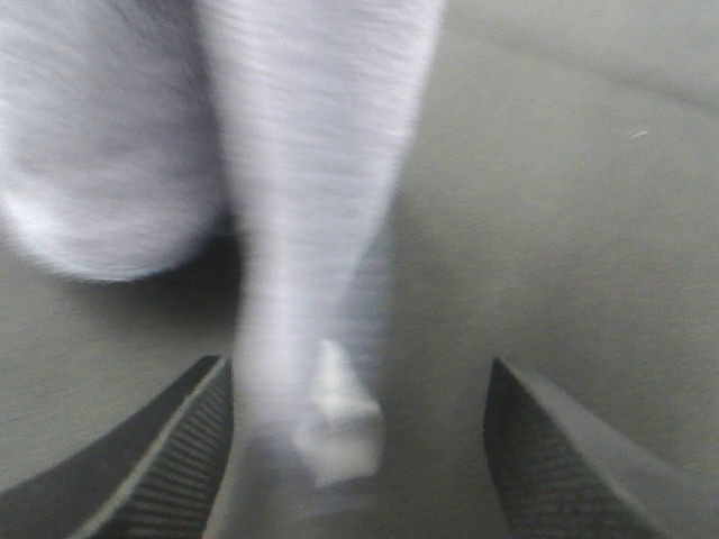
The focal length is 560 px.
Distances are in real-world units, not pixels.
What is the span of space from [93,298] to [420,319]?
9.3cm

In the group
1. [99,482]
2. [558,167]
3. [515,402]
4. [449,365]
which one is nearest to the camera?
[99,482]

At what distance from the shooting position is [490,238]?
0.637ft

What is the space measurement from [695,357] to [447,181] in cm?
9.9

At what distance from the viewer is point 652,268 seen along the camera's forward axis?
195mm

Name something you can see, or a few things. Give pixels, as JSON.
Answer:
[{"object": "white tag", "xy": [333, 431]}, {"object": "hanging towel", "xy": [316, 170]}]

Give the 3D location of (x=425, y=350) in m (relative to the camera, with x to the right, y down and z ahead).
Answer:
(0.019, 0.029, 0.160)

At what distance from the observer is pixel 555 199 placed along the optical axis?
21.3 cm

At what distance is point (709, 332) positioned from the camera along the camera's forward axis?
179 mm

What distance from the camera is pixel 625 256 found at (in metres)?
0.197

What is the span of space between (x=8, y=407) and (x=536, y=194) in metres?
0.179

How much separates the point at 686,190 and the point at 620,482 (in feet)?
0.620

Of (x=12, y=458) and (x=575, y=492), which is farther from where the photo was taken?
(x=12, y=458)

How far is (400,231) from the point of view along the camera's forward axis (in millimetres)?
190

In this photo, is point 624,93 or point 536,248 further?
point 624,93

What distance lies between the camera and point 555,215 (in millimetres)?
207

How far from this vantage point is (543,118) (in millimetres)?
249

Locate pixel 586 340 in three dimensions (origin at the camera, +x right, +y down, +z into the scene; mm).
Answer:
(68, 27, 170)
